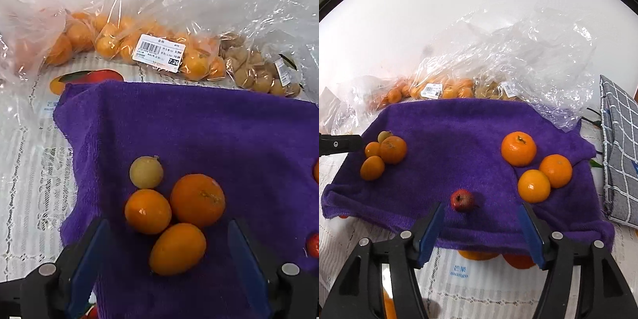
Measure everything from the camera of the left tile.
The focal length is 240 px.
Query: Range to the yellowish round fruit at column 146, row 171?
Options: 1.6 inches | 14.7 inches | 7.1 inches | 3.4 inches
Result: 7.1 inches
Query: What's the 3D distance the purple terry towel at column 212, row 131 to the yellowish round fruit at column 146, row 171?
Options: 1.0 inches | 2.4 inches | 1.5 inches | 3.9 inches
Result: 3.9 inches
Query: For this image, determine the depth of the purple terry towel at column 212, row 131.
Options: 6.2 inches | 9.6 inches
Result: 9.6 inches
Query: The oval orange fruit at column 177, row 249 is how far from the spot at column 182, row 314?
Options: 3.8 inches | 1.1 inches | 2.0 inches
Result: 2.0 inches
